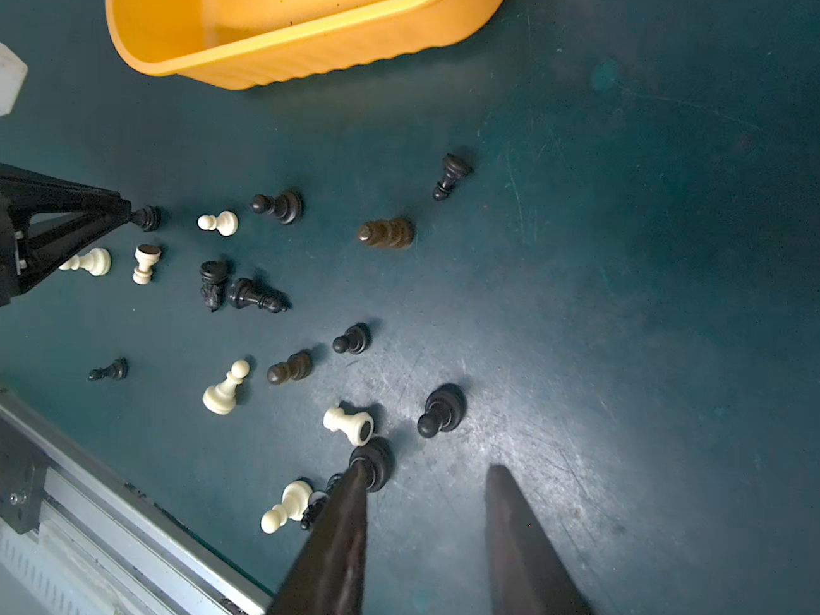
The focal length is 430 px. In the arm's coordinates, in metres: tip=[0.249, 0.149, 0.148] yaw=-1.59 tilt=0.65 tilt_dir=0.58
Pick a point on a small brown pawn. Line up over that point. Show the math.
Small brown pawn: pixel (381, 233)
Spot straight below the gripper: (519, 373)
Gap right in the picture ≈ -0.066 m
Gap up in the picture ≈ 0.068 m
Picture right, in the arm's axes = (cos(yaw), sin(yaw)) = (cos(-1.59), sin(-1.59)) = (-0.019, -1.000)
Picture up, in the arm's axes = (-sin(yaw), cos(yaw)) = (1.000, -0.019)
Move = gap right × picture right + gap up × picture up = -0.066 × (-0.019, -1.000) + 0.068 × (1.000, -0.019) = (0.069, 0.065) m
Goal = tip + move = (0.249, 0.149) + (0.069, 0.065) = (0.318, 0.214) m
Length of the move = √(0.069² + 0.065²) = 0.095 m
Lined up before the move (within 0.02 m)? 0.095 ≥ 0.02, so no
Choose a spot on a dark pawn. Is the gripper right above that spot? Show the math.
Dark pawn: pixel (444, 404)
Spot straight below the gripper: (519, 373)
Gap right in the picture ≈ -0.039 m
Gap up in the picture ≈ -0.018 m
Picture right, in the arm's axes = (cos(yaw), sin(yaw)) = (cos(-1.59), sin(-1.59)) = (-0.019, -1.000)
Picture up, in the arm's axes = (-sin(yaw), cos(yaw)) = (1.000, -0.019)
Move = gap right × picture right + gap up × picture up = -0.039 × (-0.019, -1.000) + (-0.018) × (1.000, -0.019) = (-0.017, 0.039) m
Goal = tip + move = (0.249, 0.149) + (-0.017, 0.039) = (0.232, 0.188) m
Length of the move = √((-0.017)² + 0.039²) = 0.043 m
Lined up (within 0.02 m)? 0.043 ≥ 0.02, so no
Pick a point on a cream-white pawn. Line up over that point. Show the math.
Cream-white pawn: pixel (297, 493)
Spot straight below the gripper: (519, 373)
Gap right in the picture ≈ -0.138 m
Gap up in the picture ≈ -0.082 m
Picture right, in the arm's axes = (cos(yaw), sin(yaw)) = (cos(-1.59), sin(-1.59)) = (-0.019, -1.000)
Picture up, in the arm's axes = (-sin(yaw), cos(yaw)) = (1.000, -0.019)
Move = gap right × picture right + gap up × picture up = -0.138 × (-0.019, -1.000) + (-0.082) × (1.000, -0.019) = (-0.079, 0.140) m
Goal = tip + move = (0.249, 0.149) + (-0.079, 0.140) = (0.170, 0.289) m
Length of the move = √((-0.079)² + 0.140²) = 0.161 m
Lined up before the move (within 0.02 m)? 0.161 ≥ 0.02, so no
